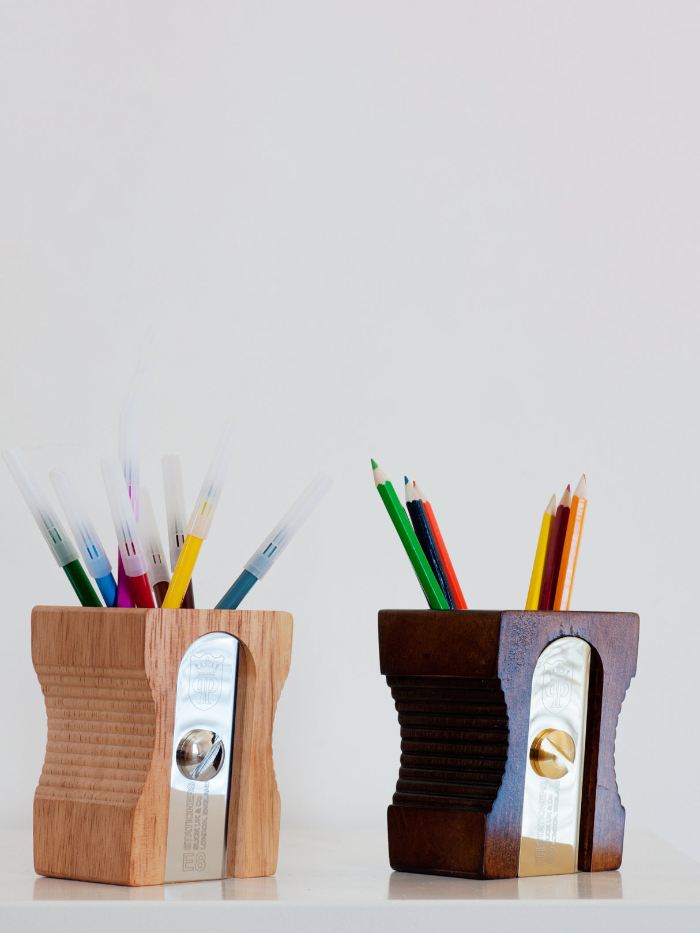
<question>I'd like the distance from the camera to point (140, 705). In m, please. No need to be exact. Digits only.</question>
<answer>0.58</answer>
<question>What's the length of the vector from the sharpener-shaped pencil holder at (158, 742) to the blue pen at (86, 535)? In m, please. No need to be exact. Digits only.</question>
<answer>0.08</answer>
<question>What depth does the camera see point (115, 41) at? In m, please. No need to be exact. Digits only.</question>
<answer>0.77</answer>
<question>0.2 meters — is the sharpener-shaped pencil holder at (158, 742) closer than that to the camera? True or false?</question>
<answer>false</answer>
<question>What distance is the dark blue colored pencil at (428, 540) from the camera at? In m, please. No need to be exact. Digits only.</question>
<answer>0.63</answer>
